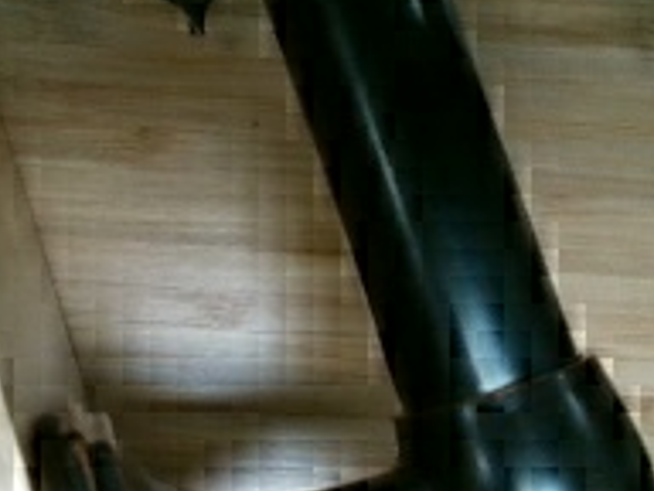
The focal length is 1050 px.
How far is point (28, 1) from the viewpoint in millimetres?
194

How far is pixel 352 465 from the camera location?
0.193 m

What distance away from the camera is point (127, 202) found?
19.2cm

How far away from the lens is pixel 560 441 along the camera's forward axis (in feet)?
0.407

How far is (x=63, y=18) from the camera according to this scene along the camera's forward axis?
19.5cm

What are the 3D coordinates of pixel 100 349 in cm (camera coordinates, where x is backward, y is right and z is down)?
(-18.8, -4.1, 1.9)

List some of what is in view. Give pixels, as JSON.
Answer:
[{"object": "bar", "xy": [410, 182]}]

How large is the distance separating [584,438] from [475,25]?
0.337ft

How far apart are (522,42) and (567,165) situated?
0.083 feet

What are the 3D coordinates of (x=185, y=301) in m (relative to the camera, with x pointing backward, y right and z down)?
(-0.191, -0.026, 0.010)

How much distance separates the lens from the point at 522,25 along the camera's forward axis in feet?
0.675

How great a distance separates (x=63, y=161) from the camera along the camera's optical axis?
191 millimetres

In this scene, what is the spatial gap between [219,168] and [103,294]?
3.2 centimetres

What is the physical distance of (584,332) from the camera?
20.1 centimetres
